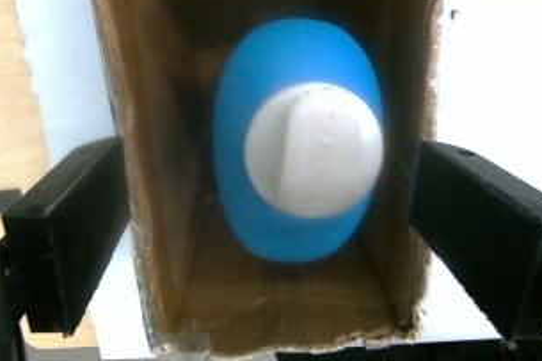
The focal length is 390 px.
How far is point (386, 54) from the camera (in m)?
0.139
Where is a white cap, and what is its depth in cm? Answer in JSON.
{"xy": [313, 146], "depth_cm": 8.4}
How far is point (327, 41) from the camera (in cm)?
10.3
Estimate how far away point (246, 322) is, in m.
0.151
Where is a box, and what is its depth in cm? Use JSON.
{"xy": [235, 312], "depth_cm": 15.8}
